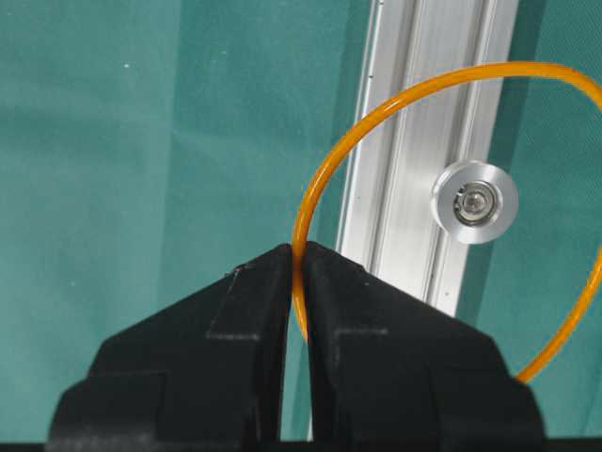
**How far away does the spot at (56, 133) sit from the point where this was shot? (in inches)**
11.7 inches.

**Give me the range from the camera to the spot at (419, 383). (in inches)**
3.0 inches.

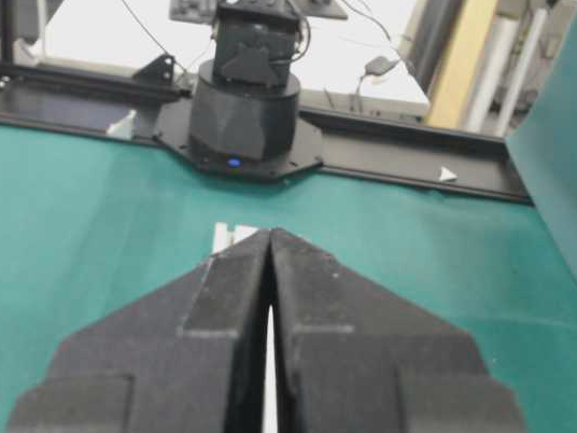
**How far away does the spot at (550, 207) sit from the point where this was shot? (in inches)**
26.7 inches.

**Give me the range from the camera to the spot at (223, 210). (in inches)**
24.1 inches.

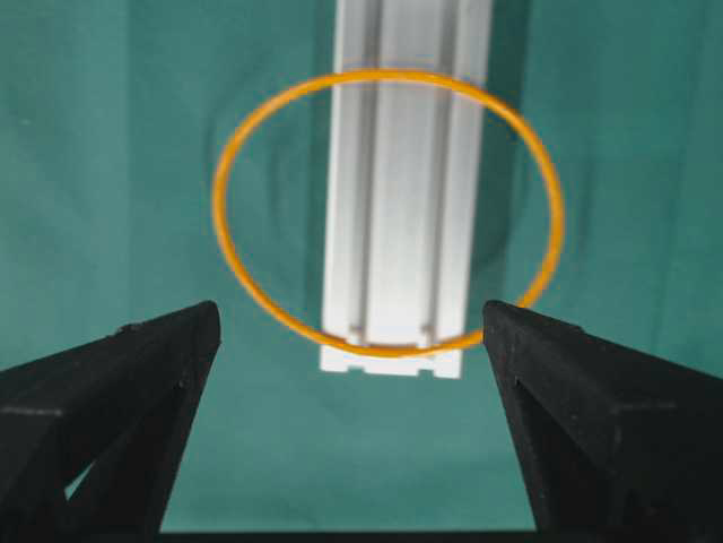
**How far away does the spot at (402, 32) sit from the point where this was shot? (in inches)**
11.2 inches.

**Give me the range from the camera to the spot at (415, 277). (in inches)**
12.4 inches.

